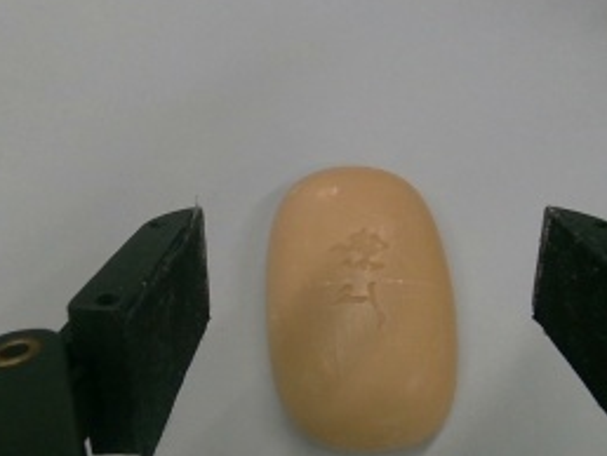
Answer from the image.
the peach soap bar breadth: 2 inches.
the peach soap bar actual length: 3 inches.
